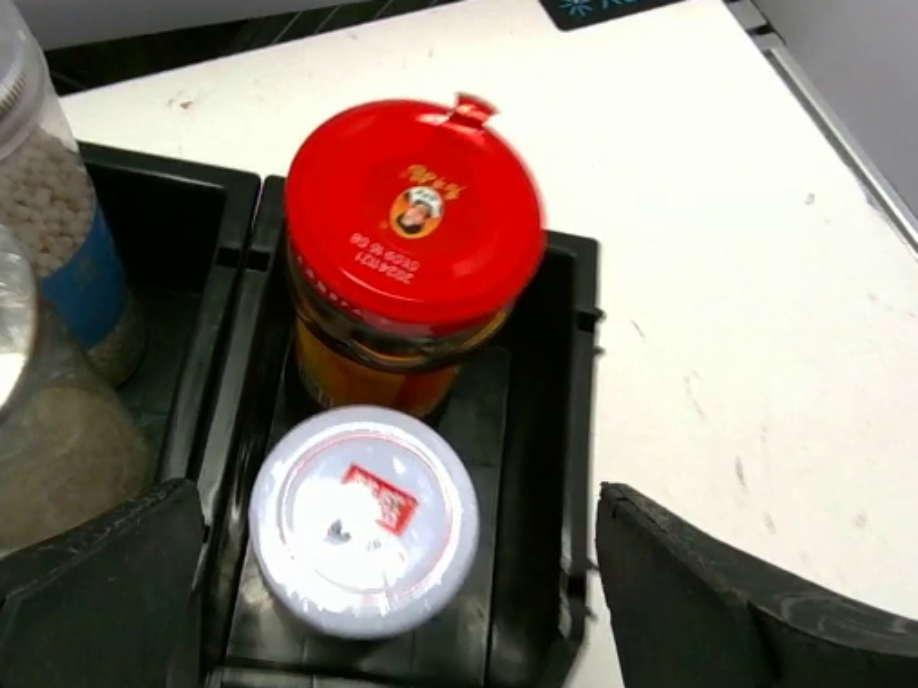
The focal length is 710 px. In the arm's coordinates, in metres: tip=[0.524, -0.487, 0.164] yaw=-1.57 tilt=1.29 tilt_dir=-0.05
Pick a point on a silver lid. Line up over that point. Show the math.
Silver lid: pixel (364, 509)
Where the gripper would land: (373, 539)
Error right in the image: about -0.003 m
Error up in the image: about 0.008 m
Image right, in the arm's axes = (cos(yaw), sin(yaw)) = (cos(-1.57), sin(-1.57)) = (0.001, -1.000)
Image up, in the arm's axes = (-sin(yaw), cos(yaw)) = (1.000, 0.001)
Move = error right * image right + error up * image up = -0.003 * (0.001, -1.000) + 0.008 * (1.000, 0.001) = (0.008, 0.003) m
Target = tip + move = (0.524, -0.487) + (0.008, 0.003) = (0.532, -0.484) m
Length of the move = sqrt(0.008^2 + 0.003^2) = 0.009 m
Lined up before moving (within 0.02 m)? 0.009 < 0.02, so yes
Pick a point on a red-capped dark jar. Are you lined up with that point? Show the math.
Red-capped dark jar: pixel (411, 207)
Where the gripper would land: (373, 539)
Error right in the image: about 0.002 m
Error up in the image: about 0.072 m
Image right, in the arm's axes = (cos(yaw), sin(yaw)) = (cos(-1.57), sin(-1.57)) = (0.001, -1.000)
Image up, in the arm's axes = (-sin(yaw), cos(yaw)) = (1.000, 0.001)
Move = error right * image right + error up * image up = 0.002 * (0.001, -1.000) + 0.072 * (1.000, 0.001) = (0.072, -0.002) m
Target = tip + move = (0.524, -0.487) + (0.072, -0.002) = (0.596, -0.489) m
Length of the move = sqrt(0.072^2 + (-0.002)^2) = 0.072 m
Lined up (within 0.02 m)? 0.072 >= 0.02, so no
